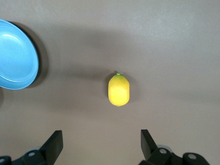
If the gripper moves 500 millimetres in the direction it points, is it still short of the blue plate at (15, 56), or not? No
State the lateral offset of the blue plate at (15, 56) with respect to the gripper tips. Left by 26.4 centimetres
